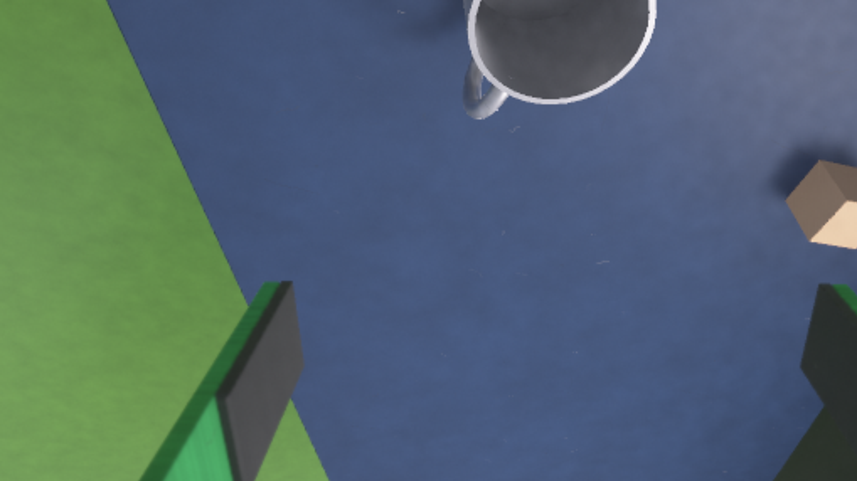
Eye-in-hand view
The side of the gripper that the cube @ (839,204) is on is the right.
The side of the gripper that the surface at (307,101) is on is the left.
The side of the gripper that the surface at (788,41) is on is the right.
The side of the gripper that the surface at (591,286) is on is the right.
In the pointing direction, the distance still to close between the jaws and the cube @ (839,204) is 12.4 inches.
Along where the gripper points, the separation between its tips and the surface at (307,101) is 11.3 inches.
